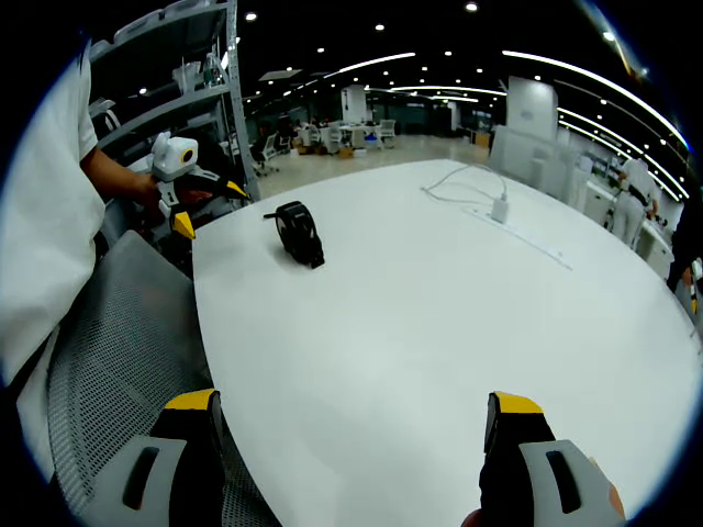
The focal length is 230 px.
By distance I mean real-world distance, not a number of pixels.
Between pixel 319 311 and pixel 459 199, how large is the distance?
1.577ft

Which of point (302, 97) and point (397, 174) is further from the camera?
point (302, 97)

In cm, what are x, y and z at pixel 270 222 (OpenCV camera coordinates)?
(-18.6, -12.7, 48.5)

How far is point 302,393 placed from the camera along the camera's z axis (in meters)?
0.199

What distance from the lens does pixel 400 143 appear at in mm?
4544

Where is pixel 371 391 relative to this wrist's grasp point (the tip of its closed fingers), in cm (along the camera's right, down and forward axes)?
(1.2, 4.3, 7.3)

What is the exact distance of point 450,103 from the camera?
4.203 meters

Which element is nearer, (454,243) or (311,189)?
(454,243)

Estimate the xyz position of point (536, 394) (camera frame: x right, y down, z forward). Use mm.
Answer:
(193, 122, 167)

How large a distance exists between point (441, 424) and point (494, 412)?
0.358 feet

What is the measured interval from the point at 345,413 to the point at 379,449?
46 millimetres

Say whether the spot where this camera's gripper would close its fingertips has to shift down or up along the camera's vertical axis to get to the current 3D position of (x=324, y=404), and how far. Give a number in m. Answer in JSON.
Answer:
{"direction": "down", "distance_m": 0.053}

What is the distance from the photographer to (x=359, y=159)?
3.676m

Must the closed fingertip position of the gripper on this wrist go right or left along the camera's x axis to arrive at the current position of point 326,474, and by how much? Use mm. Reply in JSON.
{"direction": "left", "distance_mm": 26}

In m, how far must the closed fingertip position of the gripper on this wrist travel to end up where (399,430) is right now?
0.088

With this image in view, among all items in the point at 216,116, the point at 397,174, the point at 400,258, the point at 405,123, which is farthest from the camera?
the point at 405,123

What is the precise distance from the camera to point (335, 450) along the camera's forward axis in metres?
0.156

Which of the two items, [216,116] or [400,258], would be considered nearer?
[400,258]

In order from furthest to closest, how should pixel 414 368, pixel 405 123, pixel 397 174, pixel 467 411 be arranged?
pixel 405 123 > pixel 397 174 > pixel 414 368 > pixel 467 411

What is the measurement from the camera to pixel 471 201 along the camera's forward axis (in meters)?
0.534

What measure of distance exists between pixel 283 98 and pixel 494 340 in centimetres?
610.2

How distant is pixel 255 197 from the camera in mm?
1035

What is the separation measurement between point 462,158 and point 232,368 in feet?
15.359

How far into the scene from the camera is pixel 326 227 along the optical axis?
43.7cm

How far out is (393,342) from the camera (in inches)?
9.47

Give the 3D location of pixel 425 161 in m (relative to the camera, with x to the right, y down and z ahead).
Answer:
(0.306, -0.503, 0.876)

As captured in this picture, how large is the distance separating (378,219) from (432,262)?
0.167m
